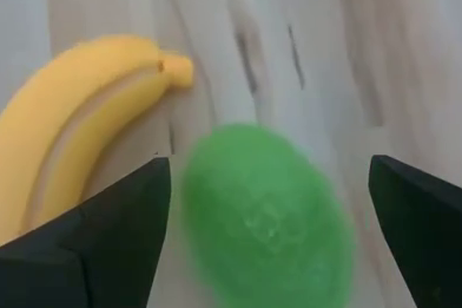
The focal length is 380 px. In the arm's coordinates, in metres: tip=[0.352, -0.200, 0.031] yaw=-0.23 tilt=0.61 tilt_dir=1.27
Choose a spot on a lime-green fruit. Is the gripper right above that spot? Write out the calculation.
Lime-green fruit: pixel (263, 215)
Where the gripper would land: (263, 175)
Offset right in the picture ≈ 0.000 m
Offset up in the picture ≈ -0.013 m
Picture right, in the arm's axes = (cos(yaw), sin(yaw)) = (cos(-0.23), sin(-0.23)) = (0.974, -0.228)
Picture up, in the arm's axes = (-sin(yaw), cos(yaw)) = (0.228, 0.974)
Move = offset right * picture right + offset up * picture up = 0.000 * (0.974, -0.228) + (-0.013) * (0.228, 0.974) = (-0.003, -0.013) m
Target = tip + move = (0.352, -0.200) + (-0.003, -0.013) = (0.349, -0.213) m
Distance to move = sqrt((-0.003)^2 + (-0.013)^2) = 0.013 m
Lined up (within 0.02 m)? 0.013 < 0.02, so yes
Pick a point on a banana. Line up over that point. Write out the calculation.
Banana: pixel (68, 156)
Where the gripper would land: (263, 175)
Offset right in the picture ≈ -0.064 m
Offset up in the picture ≈ 0.006 m
Picture right, in the arm's axes = (cos(yaw), sin(yaw)) = (cos(-0.23), sin(-0.23)) = (0.974, -0.228)
Picture up, in the arm's axes = (-sin(yaw), cos(yaw)) = (0.228, 0.974)
Move = offset right * picture right + offset up * picture up = -0.064 * (0.974, -0.228) + 0.006 * (0.228, 0.974) = (-0.061, 0.020) m
Target = tip + move = (0.352, -0.200) + (-0.061, 0.020) = (0.291, -0.180) m
Distance to move = sqrt((-0.061)^2 + 0.020^2) = 0.064 m
Lined up before the move (within 0.02 m)? 0.064 >= 0.02, so no
